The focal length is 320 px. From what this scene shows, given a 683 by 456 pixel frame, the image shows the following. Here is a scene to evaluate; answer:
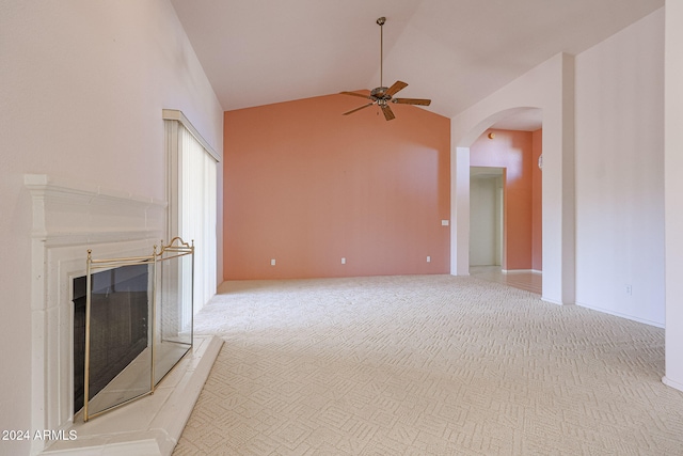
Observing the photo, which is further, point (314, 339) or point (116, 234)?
point (314, 339)

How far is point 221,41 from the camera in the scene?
386 cm

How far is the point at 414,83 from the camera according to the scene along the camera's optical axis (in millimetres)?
6160

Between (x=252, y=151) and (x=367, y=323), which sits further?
(x=252, y=151)

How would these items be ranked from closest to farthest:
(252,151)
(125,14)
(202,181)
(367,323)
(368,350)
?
(125,14)
(368,350)
(367,323)
(202,181)
(252,151)

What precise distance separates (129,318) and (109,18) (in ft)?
6.04

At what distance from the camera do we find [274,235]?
253 inches

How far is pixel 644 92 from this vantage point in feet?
12.0

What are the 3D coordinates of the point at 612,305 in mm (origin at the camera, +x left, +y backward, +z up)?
(-3387, -4000, -975)

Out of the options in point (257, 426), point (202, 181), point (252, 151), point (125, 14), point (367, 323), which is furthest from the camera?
point (252, 151)

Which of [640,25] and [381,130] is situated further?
[381,130]

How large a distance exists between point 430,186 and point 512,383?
5.39m

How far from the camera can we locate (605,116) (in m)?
4.06

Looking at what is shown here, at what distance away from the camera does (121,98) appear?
2072mm

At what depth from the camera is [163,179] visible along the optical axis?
9.51 feet

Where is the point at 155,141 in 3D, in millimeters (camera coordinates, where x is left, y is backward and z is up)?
(1567, -2689, 728)

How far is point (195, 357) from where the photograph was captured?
7.85ft

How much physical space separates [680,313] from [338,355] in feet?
7.74

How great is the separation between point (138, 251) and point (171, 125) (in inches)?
53.4

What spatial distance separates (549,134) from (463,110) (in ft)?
7.90

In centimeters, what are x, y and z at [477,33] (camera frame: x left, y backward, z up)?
(-188, -442, 269)

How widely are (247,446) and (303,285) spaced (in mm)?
4266

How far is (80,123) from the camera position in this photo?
1648 mm
